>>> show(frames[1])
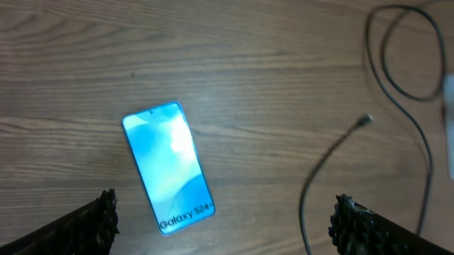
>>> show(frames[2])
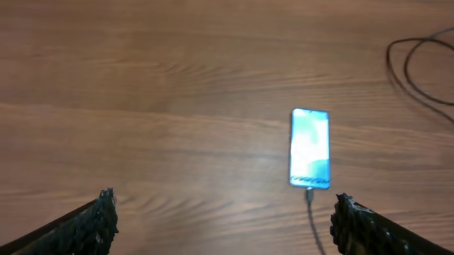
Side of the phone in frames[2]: right.
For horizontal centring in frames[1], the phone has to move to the right.
